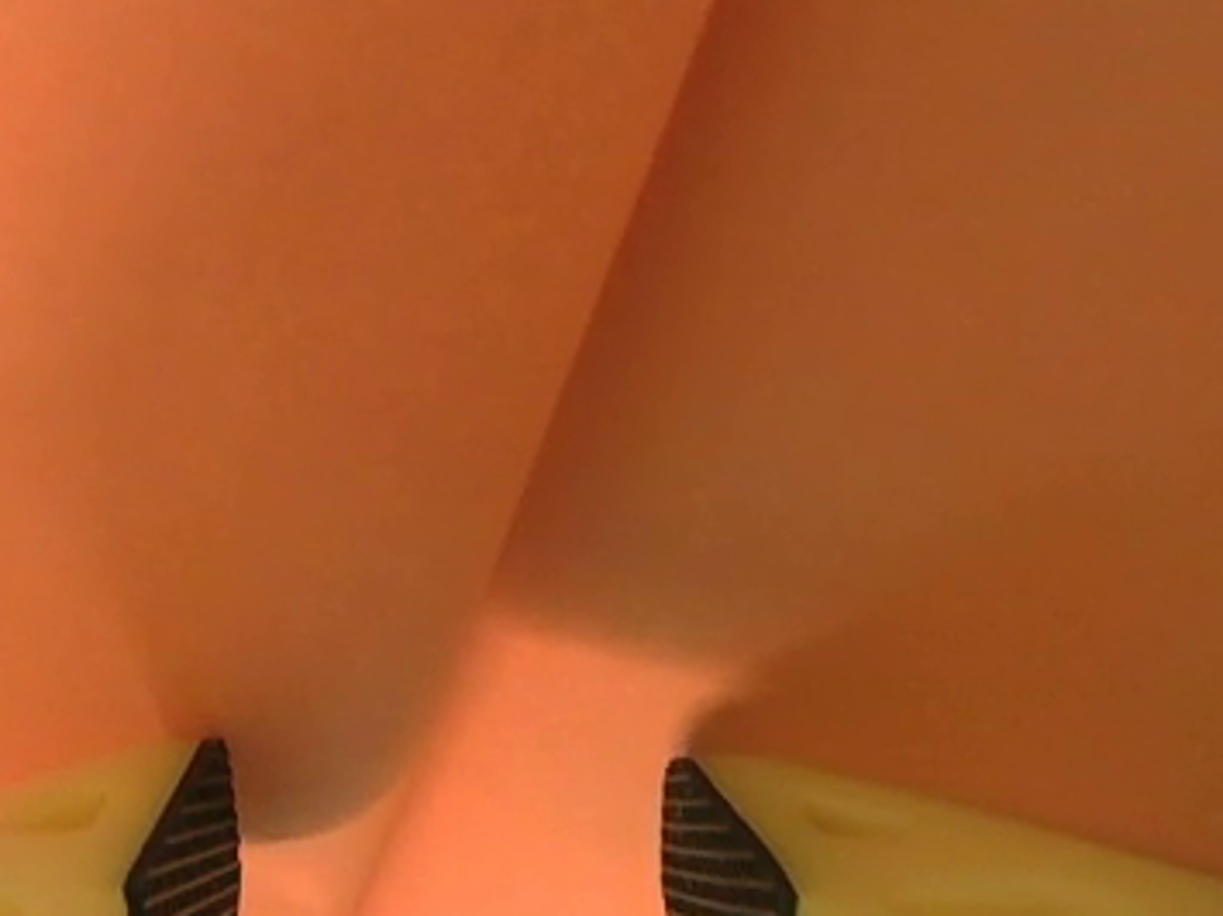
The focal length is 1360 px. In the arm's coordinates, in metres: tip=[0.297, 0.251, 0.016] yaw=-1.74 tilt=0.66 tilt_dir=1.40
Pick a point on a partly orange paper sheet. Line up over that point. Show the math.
Partly orange paper sheet: pixel (1052, 421)
Going straight down, the gripper lands at: (488, 782)
Error right in the picture ≈ 0.030 m
Error up in the picture ≈ 0.037 m
Picture right, in the arm's axes = (cos(yaw), sin(yaw)) = (cos(-1.74), sin(-1.74)) = (-0.168, -0.986)
Picture up, in the arm's axes = (-sin(yaw), cos(yaw)) = (0.986, -0.168)
Move = error right · picture right + error up · picture up = 0.030 · (-0.168, -0.986) + 0.037 · (0.986, -0.168) = (0.031, -0.036) m
Goal = tip + move = (0.297, 0.251) + (0.031, -0.036) = (0.328, 0.215) m
Distance to move = √(0.031² + (-0.036)²) = 0.048 m
Lined up already (within 0.02 m)? 0.048 ≥ 0.02, so no
